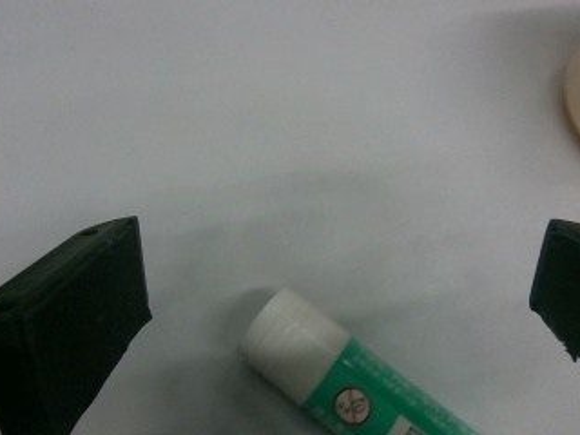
Prompt: gripper aperture needed for the white cap seen at <294, 341> in mm?
Response: About 27mm.

Prompt: How far away from the viewer does the green glue stick seen at <334, 377> sit in mm?
Response: About 114mm.

